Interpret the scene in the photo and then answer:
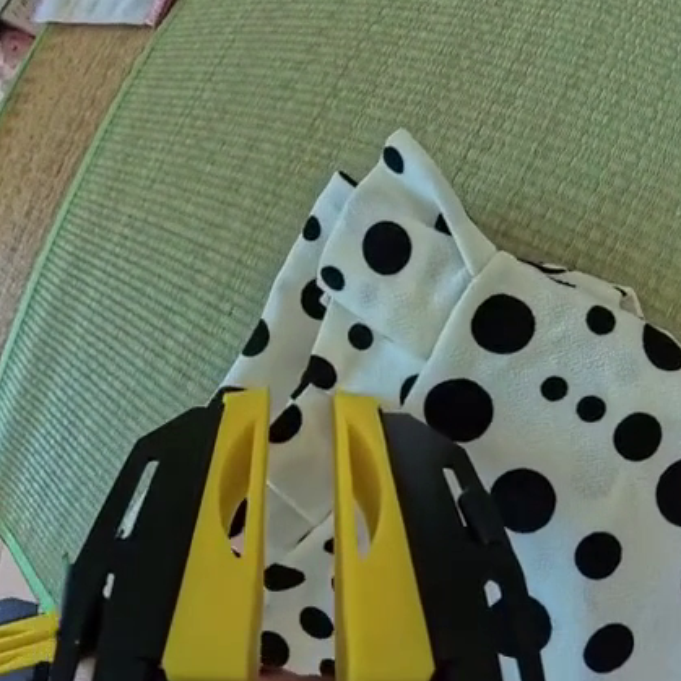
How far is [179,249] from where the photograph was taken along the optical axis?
30.7 cm

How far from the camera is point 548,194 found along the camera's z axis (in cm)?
21.6

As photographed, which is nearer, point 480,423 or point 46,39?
point 480,423

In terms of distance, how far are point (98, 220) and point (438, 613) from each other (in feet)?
1.298

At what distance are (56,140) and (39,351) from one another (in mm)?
240

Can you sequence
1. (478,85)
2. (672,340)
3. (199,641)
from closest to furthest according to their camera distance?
(199,641) → (672,340) → (478,85)

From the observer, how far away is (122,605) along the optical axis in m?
0.059

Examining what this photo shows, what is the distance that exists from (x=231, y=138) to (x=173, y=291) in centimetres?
11.6

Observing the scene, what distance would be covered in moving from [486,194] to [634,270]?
0.083 metres

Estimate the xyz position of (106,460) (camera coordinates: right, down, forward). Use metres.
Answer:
(-0.176, 0.087, 0.306)

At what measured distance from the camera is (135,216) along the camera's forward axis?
13.12 inches

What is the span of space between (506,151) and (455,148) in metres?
0.027

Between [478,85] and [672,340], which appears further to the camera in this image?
[478,85]

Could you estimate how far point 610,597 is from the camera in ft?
0.494

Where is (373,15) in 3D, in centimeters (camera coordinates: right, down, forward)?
(2.6, -22.4, 27.5)

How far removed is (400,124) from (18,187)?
0.445 m

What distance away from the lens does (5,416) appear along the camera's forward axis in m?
0.372

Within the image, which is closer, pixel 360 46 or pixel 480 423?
pixel 480 423

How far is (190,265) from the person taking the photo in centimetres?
30.0

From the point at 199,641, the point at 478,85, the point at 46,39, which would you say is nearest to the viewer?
the point at 199,641

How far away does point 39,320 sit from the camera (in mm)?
367

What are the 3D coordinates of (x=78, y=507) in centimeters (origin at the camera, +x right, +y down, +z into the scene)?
(-21.0, 12.9, 31.0)

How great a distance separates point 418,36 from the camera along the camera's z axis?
259 millimetres
